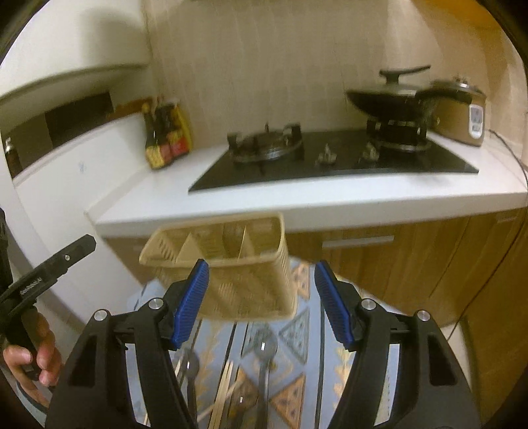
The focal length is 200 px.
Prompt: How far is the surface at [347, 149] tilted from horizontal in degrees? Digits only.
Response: 4

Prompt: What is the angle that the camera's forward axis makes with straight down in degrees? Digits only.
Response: 55

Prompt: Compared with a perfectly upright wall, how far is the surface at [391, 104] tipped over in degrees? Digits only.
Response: 38

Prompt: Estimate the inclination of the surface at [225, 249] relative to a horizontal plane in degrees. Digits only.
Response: 85

